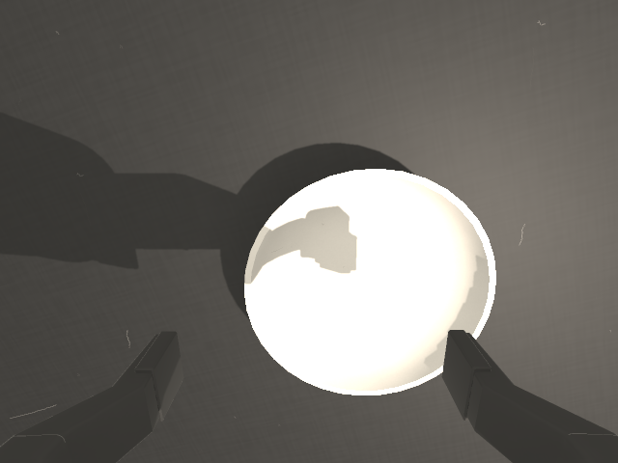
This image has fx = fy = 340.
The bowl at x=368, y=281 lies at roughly 19.0cm from the camera.
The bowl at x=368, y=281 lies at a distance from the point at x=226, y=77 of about 12.8cm.
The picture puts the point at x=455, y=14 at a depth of 15.5cm.
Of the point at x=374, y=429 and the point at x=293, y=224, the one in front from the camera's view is the point at x=293, y=224.
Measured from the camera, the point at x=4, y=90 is 16.9cm away.
